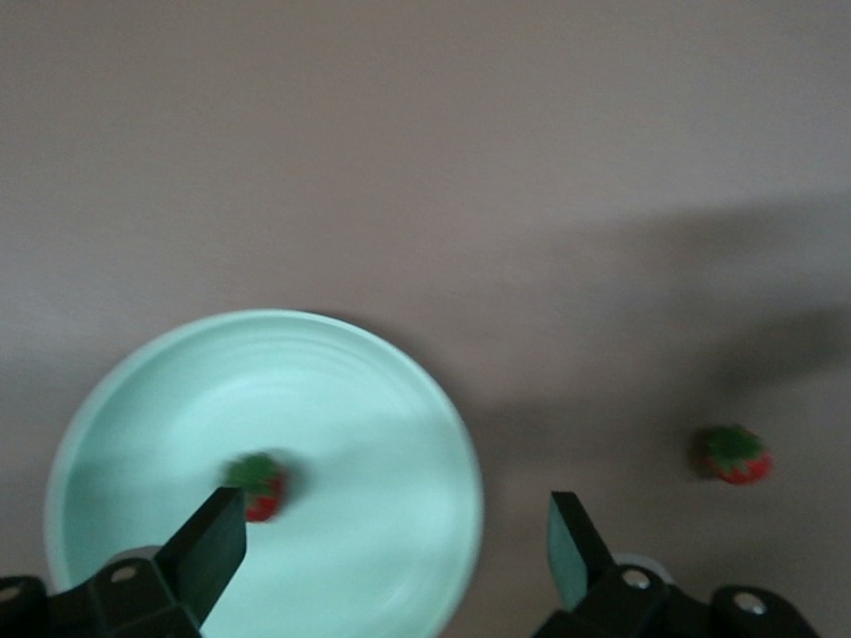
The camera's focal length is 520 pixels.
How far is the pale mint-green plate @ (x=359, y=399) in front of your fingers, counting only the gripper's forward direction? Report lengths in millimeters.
106mm.
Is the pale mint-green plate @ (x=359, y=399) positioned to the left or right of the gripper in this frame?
Left.
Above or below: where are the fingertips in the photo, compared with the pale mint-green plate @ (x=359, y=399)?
Below.
